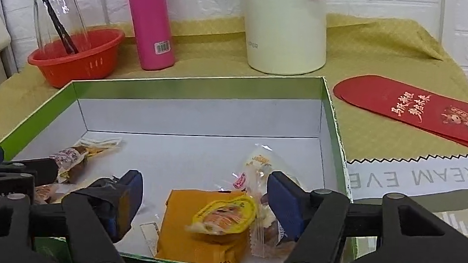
To put the yellow jelly cup where the whole red envelope is, should it go right or left in the photo?
Right.
To bring the yellow jelly cup over to the whole red envelope, does the robot need to move it down or up in the image?
Up.
The whole red envelope is where the orange packet has to end up. Which way does it move, left or right?
Right.
Suppose the whole red envelope doesn't move. Would the yellow jelly cup have to travel farther from the camera or closer to the camera to reach it?
Farther.
